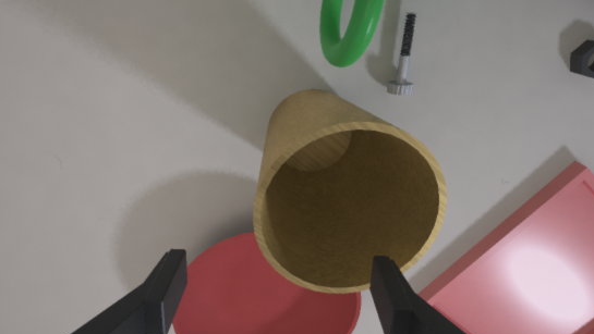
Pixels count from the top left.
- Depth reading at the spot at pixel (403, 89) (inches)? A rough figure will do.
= 10
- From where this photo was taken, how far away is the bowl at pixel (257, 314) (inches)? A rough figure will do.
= 12
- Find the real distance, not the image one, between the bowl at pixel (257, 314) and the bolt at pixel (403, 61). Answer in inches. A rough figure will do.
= 8
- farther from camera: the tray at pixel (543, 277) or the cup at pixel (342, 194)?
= tray
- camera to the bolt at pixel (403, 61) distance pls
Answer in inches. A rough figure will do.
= 10
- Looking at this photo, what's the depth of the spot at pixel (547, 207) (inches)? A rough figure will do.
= 11
